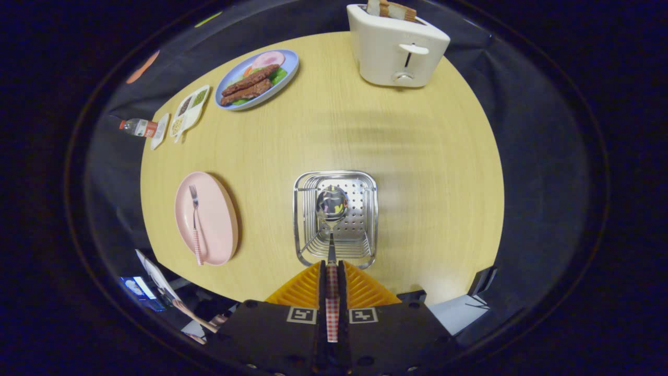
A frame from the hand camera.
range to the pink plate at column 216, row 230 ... 25.8 cm
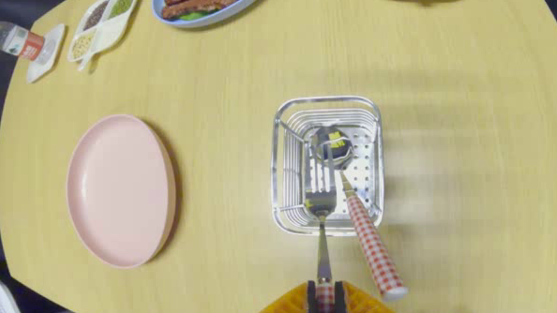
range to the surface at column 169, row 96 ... 36.9 cm
